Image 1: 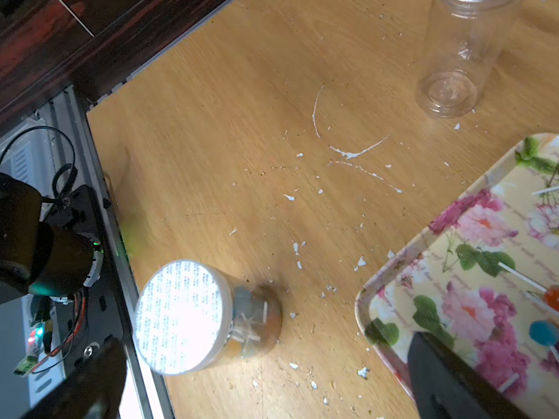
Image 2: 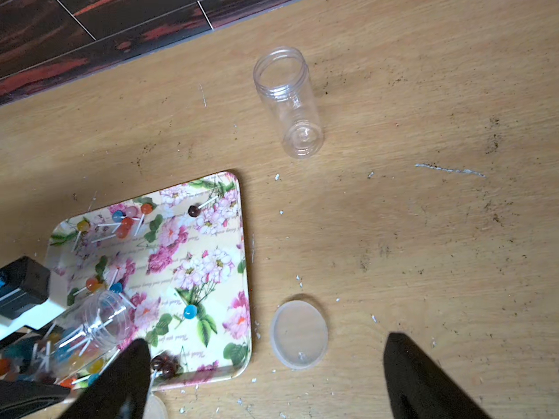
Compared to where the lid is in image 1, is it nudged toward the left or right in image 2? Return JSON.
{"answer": "right"}

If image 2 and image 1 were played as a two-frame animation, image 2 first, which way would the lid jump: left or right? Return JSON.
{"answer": "left"}

